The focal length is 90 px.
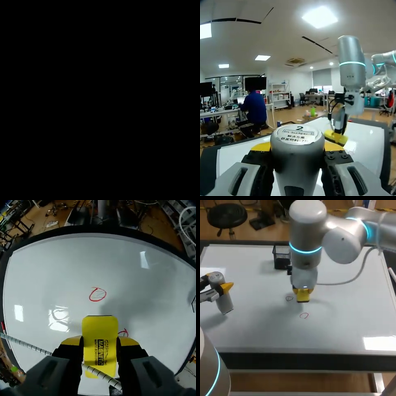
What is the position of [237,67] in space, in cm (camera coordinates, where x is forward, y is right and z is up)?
(422.7, -343.5, 178.8)

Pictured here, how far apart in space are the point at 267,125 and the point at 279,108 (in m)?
2.563

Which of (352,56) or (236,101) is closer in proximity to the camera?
(352,56)

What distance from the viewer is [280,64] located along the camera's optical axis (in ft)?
15.982

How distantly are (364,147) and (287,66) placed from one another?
5697 millimetres

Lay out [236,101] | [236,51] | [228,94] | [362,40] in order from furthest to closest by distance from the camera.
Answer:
[228,94] > [236,101] > [236,51] > [362,40]

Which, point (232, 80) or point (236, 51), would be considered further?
point (232, 80)

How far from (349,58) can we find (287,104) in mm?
5332

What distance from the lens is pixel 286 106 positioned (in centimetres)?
537.6

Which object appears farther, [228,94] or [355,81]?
[228,94]

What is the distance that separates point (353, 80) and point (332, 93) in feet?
17.959

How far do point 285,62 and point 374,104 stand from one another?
14.348 feet

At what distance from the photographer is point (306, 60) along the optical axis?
4.466 meters

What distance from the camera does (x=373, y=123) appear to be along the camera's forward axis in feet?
1.738

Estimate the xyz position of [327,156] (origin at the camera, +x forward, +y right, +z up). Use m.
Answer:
(0.068, 0.027, -0.052)

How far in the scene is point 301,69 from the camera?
18.929 feet

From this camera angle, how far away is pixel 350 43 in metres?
0.227

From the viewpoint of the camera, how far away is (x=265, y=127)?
99.74 inches

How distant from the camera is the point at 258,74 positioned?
18.290 ft

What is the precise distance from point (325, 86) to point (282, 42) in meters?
4.020

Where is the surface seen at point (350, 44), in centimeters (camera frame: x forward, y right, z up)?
(22.7, 17.2, 18.1)

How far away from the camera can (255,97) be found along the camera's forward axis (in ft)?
5.236

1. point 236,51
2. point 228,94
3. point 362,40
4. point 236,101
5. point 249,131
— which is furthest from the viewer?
point 228,94
